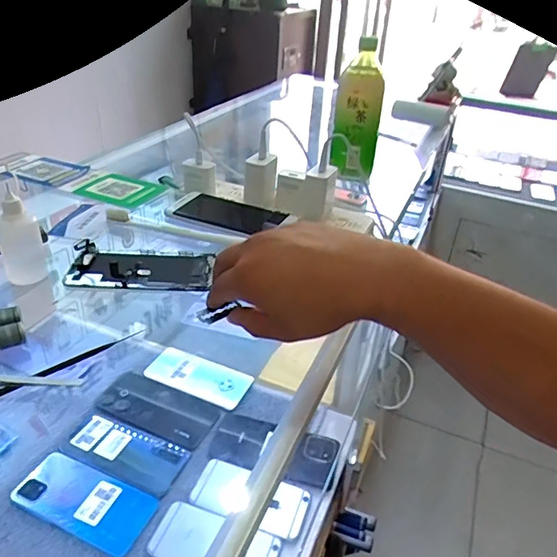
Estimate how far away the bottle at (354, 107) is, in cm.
77.4
